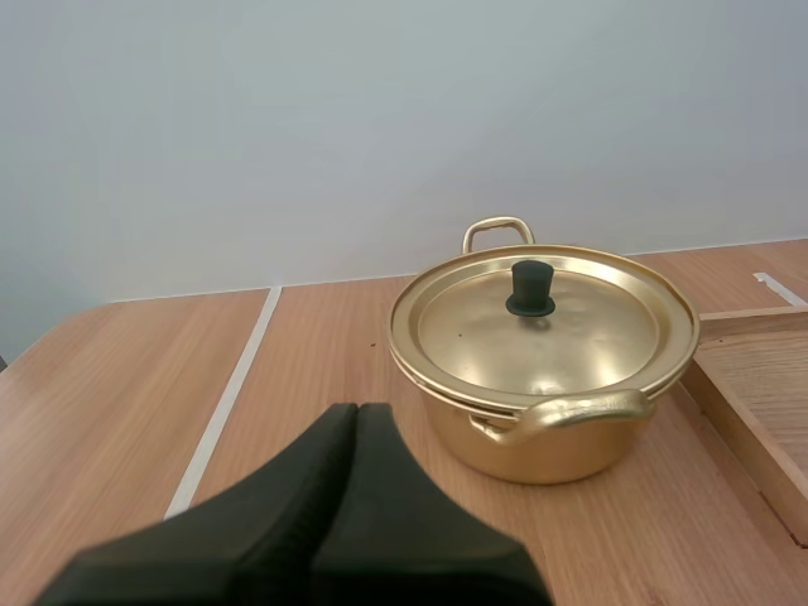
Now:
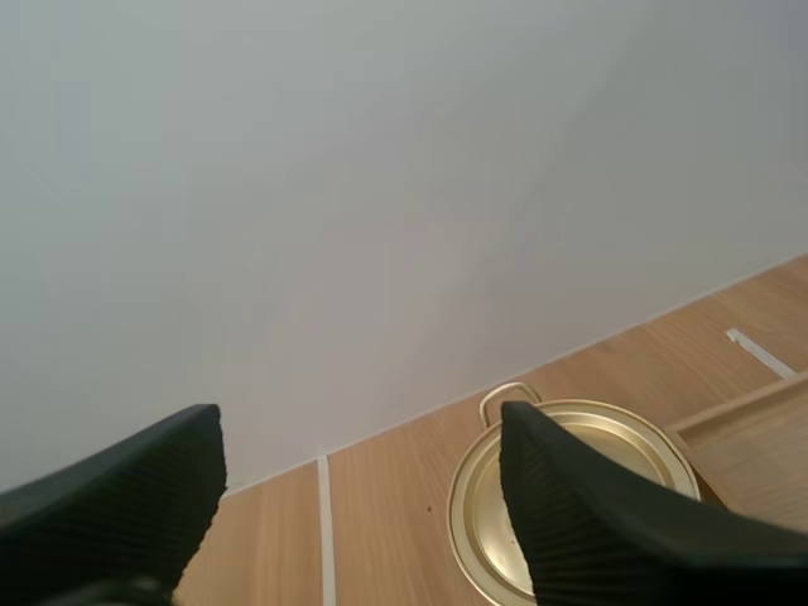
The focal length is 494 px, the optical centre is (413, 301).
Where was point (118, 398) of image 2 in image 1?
[84, 130]
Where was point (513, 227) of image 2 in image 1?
[560, 81]
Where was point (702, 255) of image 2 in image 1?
[749, 201]
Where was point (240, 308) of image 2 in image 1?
[244, 66]
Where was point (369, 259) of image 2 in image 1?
[397, 58]
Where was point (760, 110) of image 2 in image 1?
out of view
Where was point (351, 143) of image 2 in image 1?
out of view
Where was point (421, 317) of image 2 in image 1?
[430, 156]
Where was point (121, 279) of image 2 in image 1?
out of view
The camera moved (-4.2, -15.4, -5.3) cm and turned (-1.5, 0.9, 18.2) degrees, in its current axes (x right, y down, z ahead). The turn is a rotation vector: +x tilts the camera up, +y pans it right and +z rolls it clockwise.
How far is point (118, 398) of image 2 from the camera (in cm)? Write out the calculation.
In image 1: (84, 130)
Lens distortion: small
Without the rotation = (84, 130) rotated by (1.5, -0.9, -18.2) degrees = (31, 229)
Disparity in y = 229 - 398 = -169 px
Pixels from centre = 229 - 301 = -72 px
Depth = (focal length · move down - pixels from centre · move ahead) / disparity = (494 · (-15.4) - (-72) · (-5.3)) / (-169) = (-7607.6 - 381.6) / (-169) = -7989.2 / (-169) = 47.3 cm
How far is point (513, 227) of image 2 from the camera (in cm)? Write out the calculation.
In image 1: (560, 81)
Lens distortion: small
Without the rotation = (560, 81) rotated by (1.5, -0.9, -18.2) degrees = (475, 32)
Disparity in y = 32 - 227 = -195 px
Pixels from centre = 32 - 301 = -269 px
Depth = (focal length · move down - pixels from centre · move ahead) / disparity = (494 · (-15.4) - (-269) · (-5.3)) / (-195) = (-7607.6 - 1425.7) / (-195) = -9033.3 / (-195) = 46.3 cm
